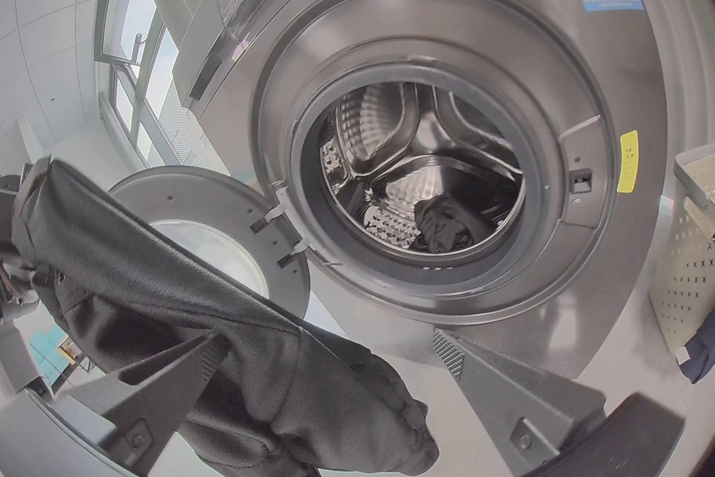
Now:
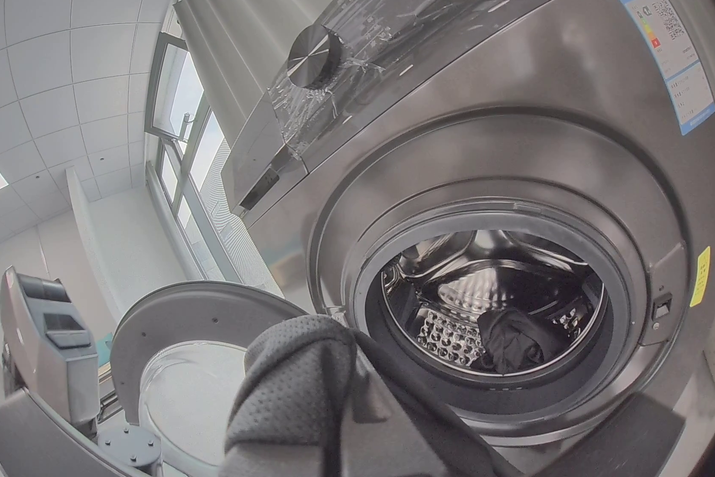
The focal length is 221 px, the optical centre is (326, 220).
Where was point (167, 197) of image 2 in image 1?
[124, 128]
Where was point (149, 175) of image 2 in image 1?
[103, 107]
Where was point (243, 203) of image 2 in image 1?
[192, 93]
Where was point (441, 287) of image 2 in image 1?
[388, 186]
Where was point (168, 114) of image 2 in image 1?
[118, 38]
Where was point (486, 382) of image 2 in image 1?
[419, 260]
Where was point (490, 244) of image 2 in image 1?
[433, 143]
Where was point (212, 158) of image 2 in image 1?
[170, 81]
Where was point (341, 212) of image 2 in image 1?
[274, 83]
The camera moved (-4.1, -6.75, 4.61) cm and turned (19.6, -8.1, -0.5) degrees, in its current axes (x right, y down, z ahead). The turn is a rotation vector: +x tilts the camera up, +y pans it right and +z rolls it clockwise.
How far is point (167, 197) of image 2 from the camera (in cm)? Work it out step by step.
Same point in image 1: (124, 128)
Lens distortion: too large to triangulate
Depth: about 308.7 cm
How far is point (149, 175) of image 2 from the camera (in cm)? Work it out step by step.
Same point in image 1: (103, 107)
Lens distortion: too large to triangulate
Depth: about 297.3 cm
